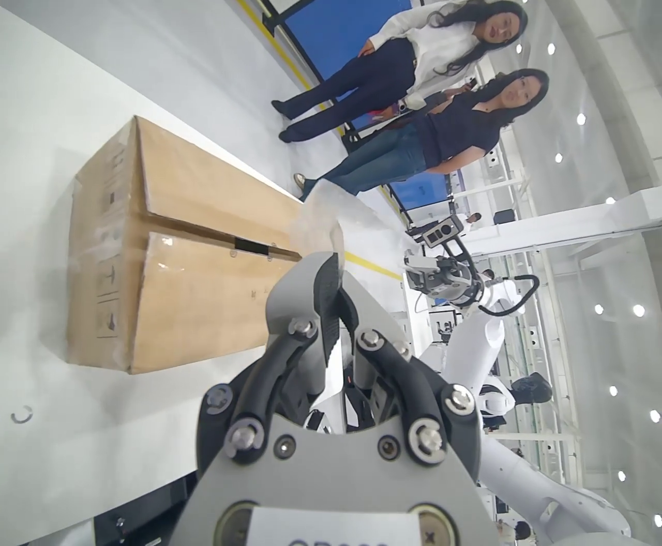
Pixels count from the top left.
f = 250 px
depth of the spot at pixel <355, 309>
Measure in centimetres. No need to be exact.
10 cm from the camera.

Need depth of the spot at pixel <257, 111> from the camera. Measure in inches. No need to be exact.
The camera is 64 in from the spot at pixel <257, 111>.

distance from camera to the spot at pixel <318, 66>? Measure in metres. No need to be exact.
2.17 m or so.

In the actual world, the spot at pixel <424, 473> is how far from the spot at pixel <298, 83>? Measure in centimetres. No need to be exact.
Looks like 277 cm.

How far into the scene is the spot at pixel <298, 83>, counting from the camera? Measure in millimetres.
Estimated at 2164 mm.

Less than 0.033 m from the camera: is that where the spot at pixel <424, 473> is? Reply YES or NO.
NO

